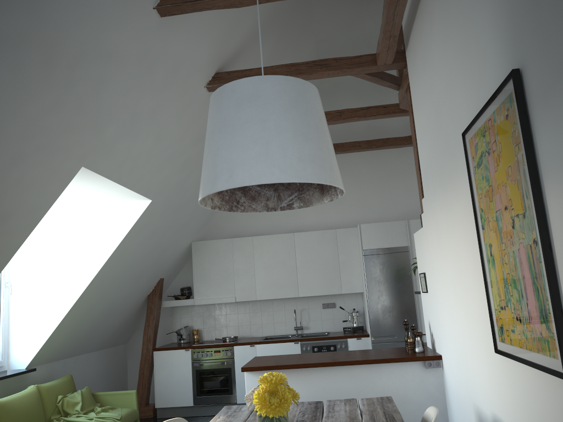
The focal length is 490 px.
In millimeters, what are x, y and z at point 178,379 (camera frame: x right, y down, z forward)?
(-1379, 2261, 6522)

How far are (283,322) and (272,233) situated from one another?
4.39 feet

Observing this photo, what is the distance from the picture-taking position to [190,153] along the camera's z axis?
17.2 feet

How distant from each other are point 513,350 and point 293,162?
1.33m

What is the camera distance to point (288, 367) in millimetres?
4127

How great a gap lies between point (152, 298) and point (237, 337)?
1328 mm

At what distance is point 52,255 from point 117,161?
173 centimetres

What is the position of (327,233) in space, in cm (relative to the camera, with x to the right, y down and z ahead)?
(65, 32, 690)

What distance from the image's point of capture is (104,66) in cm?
328

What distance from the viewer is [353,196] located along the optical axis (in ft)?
24.3

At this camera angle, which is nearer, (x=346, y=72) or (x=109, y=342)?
(x=346, y=72)

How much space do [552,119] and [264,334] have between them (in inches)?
238

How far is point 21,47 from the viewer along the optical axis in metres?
2.63

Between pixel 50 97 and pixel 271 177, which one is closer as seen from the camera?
pixel 271 177

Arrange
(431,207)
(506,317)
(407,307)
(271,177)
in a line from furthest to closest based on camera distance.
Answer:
(407,307), (431,207), (506,317), (271,177)

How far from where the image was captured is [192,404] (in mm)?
6446

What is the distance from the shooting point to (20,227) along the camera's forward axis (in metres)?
3.56

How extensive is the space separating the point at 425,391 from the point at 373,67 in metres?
2.87

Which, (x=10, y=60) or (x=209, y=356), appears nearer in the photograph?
(x=10, y=60)

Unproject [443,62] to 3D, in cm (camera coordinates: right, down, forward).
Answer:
(103, -94, 309)

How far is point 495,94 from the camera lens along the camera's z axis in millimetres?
2134

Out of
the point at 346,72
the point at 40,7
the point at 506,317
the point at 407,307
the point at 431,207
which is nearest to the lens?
the point at 506,317

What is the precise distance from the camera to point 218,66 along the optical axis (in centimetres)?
462
